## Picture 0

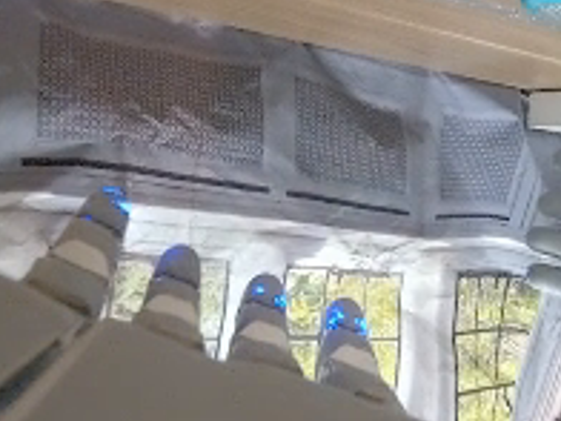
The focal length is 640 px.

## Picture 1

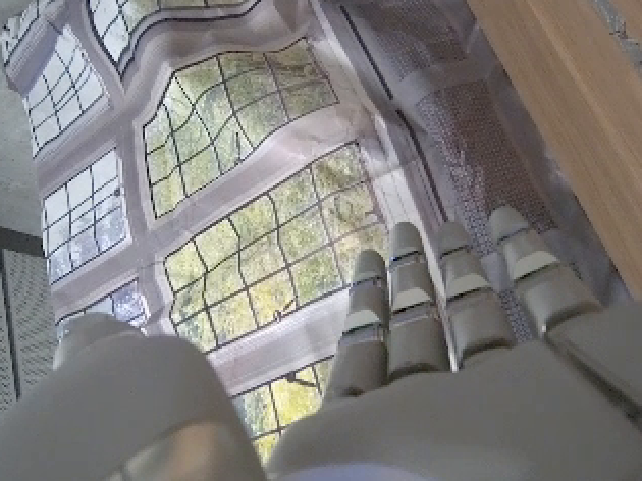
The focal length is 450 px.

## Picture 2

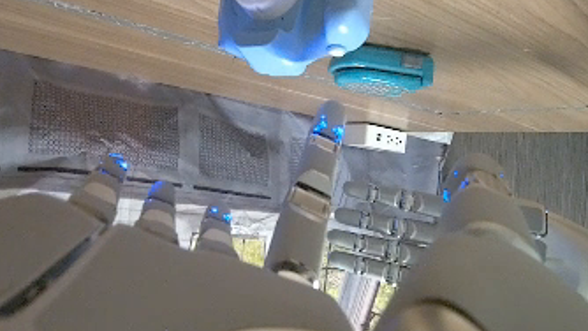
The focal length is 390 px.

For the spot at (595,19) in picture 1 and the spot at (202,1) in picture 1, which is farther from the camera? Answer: the spot at (202,1) in picture 1
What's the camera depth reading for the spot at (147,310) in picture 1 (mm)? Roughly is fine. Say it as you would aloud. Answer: seven hundred seven millimetres
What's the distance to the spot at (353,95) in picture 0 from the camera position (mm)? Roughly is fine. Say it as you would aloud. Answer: seven hundred nineteen millimetres
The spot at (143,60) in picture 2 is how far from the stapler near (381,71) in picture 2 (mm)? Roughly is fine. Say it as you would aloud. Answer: two hundred ninety-seven millimetres
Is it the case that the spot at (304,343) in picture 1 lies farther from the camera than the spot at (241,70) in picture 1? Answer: no
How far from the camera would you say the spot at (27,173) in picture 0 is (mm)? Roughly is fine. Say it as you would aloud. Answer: five hundred fifty-two millimetres
